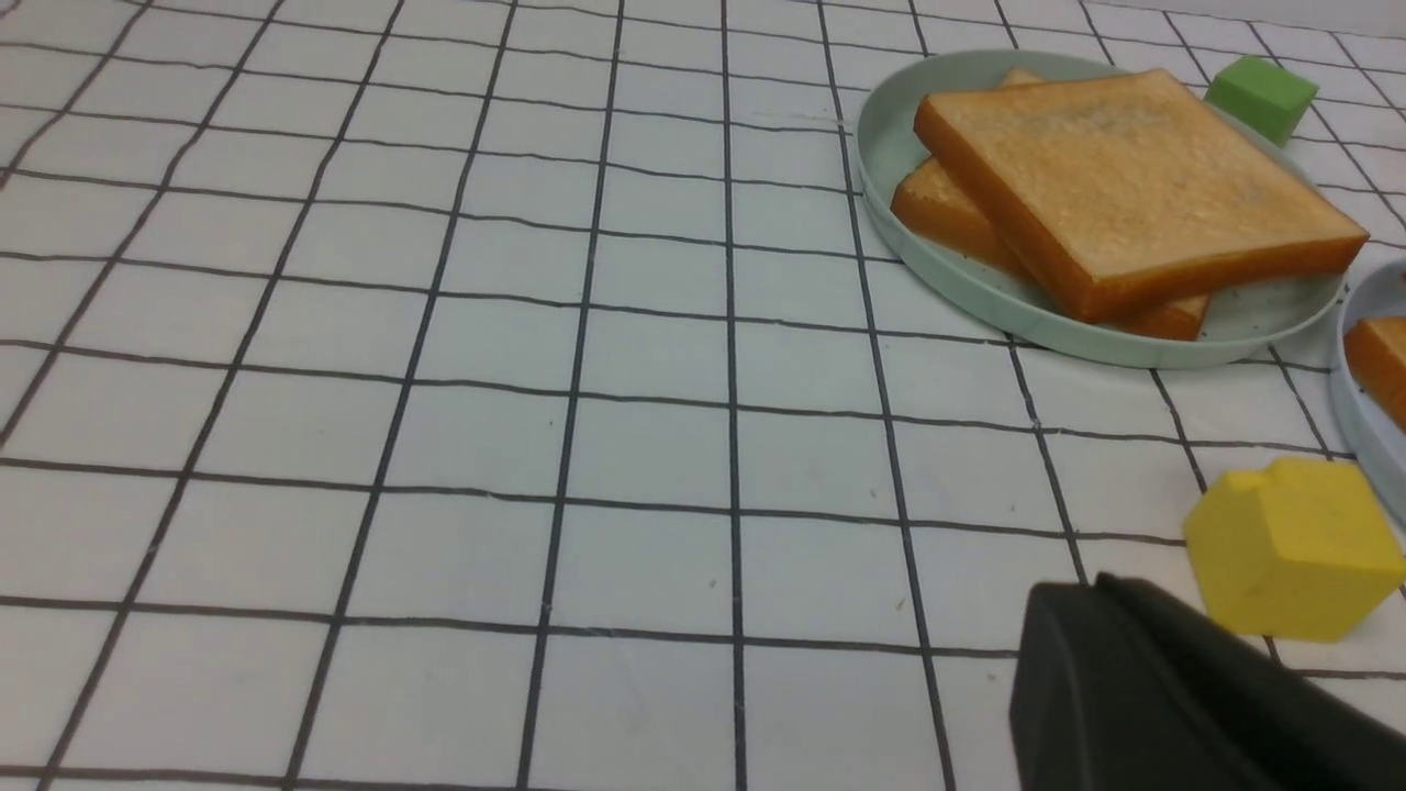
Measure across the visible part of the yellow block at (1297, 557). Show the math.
Actual size ≈ 4.9 cm
Endpoints: (1273, 461), (1318, 641)
Size in pixels = √((1318 - 1273)² + (641 - 461)²) = 186 px
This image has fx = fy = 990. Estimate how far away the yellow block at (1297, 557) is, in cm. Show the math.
Depth = focal length · actual size / size in pixels = 990 · 4.9 / 186 = 26.1 cm
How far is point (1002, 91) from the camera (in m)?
0.372
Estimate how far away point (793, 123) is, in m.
0.405
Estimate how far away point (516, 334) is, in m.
0.303
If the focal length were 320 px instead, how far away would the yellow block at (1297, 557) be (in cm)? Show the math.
Depth = focal length · actual size / size in pixels = 320 · 4.9 / 186 = 8.4 cm
